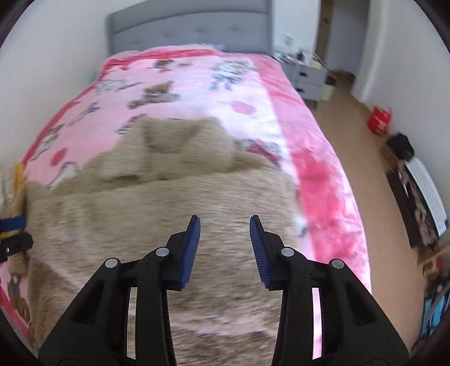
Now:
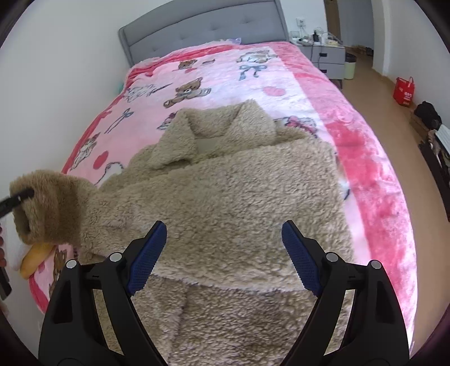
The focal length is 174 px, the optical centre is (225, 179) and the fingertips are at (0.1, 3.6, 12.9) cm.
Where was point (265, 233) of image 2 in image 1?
[204, 275]
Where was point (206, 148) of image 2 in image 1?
[157, 165]
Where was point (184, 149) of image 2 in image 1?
[134, 164]
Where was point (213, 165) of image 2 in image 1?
[159, 188]
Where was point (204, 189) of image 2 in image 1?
[146, 216]
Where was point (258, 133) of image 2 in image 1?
[213, 157]
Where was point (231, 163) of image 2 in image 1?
[178, 189]
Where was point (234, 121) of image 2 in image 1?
[191, 139]
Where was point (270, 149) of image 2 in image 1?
[222, 177]
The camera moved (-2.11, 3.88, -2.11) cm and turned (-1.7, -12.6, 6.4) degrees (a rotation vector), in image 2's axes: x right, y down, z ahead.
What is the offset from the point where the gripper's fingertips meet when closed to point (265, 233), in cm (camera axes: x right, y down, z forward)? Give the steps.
Same point in image 1: (204, 275)
Lens distortion: too large to triangulate
Depth ≈ 21.3 cm
Right of the camera ≈ 5.1 cm
Down from the camera ≈ 7.1 cm
From the fingertips = (right, down, depth) - fingertips = (5.1, 7.1, 21.3) - (0.1, 3.6, 12.9) = (5.0, 3.5, 8.4) cm
Is that point where the fingertips would close? no
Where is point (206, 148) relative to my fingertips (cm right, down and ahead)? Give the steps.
Same point in image 1: (157, 165)
Lens distortion: small
Corrected for the turn = (157, 165) rotated by (1.7, 12.6, -6.4) degrees = (197, 166)
Disparity in y = 166 - 148 = 18 px
Pixels from centre = 166 - 179 = -13 px
Depth = (focal length * move down - pixels from centre * move ahead) / disparity = (174 * 3.88 - (-13) * (-2.11)) / 18 = (675.12 - 27.43) / 18 = 647.69 / 18 = 36.0 cm
Right of the camera ≈ -4.1 cm
Down from the camera ≈ -6.4 cm
From the fingertips = (right, down, depth) - fingertips = (-4.1, -6.4, 36.0) - (0.1, 3.6, 12.9) = (-4.2, -10.0, 23.1) cm
Is that point where the fingertips would close? no
